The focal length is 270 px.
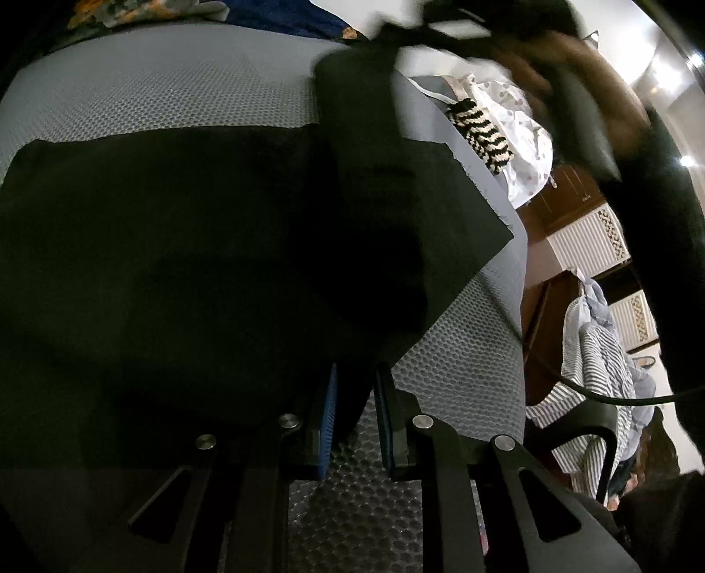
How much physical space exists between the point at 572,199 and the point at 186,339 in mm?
4844

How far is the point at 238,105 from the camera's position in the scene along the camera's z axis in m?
0.190

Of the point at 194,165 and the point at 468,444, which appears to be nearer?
the point at 468,444

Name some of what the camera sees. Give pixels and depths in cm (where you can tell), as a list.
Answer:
- grey honeycomb-textured tabletop [176,88]
- dark pants [176,265]: 12.2 cm

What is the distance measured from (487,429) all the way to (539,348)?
190.4cm

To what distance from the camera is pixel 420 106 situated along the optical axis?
0.455 m

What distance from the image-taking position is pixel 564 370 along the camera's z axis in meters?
1.060

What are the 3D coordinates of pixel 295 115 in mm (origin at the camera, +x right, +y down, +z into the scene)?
(-56, -178, 222)

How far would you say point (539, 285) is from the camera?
2.502 metres

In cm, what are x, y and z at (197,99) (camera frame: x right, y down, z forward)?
(-13.9, -17.5, 16.5)

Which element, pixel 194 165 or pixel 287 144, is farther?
pixel 287 144

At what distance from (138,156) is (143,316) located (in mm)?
109

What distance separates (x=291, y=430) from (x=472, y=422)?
146 millimetres

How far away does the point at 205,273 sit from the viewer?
0.416ft

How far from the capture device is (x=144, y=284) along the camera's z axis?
0.111 meters

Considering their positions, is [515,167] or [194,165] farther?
[515,167]

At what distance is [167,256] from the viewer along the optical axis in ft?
0.396

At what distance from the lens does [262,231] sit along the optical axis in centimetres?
14.9
